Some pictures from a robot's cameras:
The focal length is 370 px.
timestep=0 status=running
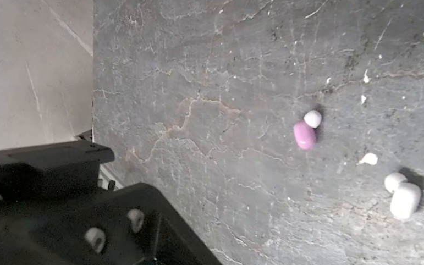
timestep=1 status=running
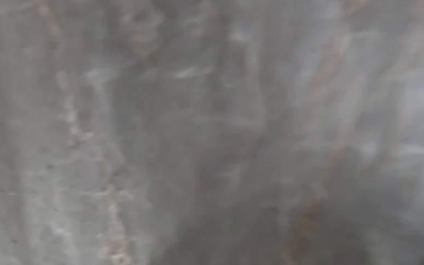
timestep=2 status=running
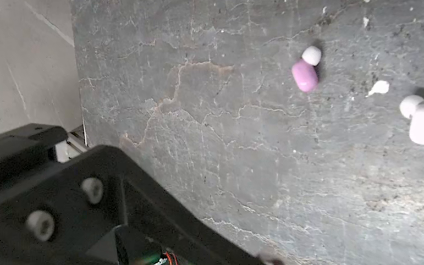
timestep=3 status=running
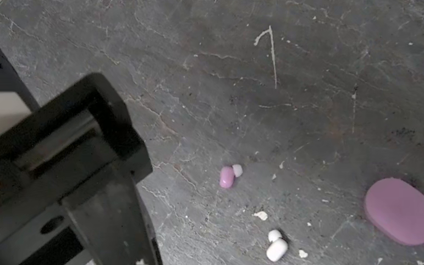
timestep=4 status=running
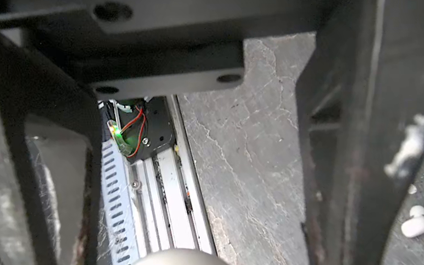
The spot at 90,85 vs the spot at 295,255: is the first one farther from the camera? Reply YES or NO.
NO

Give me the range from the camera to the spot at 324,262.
8.4 cm

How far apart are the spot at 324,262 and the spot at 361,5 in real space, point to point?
5.0 cm

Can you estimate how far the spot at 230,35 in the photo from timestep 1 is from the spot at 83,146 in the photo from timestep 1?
4.5 cm

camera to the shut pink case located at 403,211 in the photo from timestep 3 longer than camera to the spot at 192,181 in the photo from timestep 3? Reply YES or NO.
NO

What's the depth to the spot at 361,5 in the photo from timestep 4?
7.2 cm

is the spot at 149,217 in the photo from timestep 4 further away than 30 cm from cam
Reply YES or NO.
YES

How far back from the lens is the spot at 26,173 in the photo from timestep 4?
7.6 cm

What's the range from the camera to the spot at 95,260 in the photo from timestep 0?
8.7 cm

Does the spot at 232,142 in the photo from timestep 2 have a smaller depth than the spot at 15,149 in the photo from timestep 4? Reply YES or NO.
NO

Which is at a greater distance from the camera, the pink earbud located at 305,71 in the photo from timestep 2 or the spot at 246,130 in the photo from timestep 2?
the spot at 246,130 in the photo from timestep 2

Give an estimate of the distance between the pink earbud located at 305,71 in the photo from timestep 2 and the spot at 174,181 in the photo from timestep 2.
22.8 cm

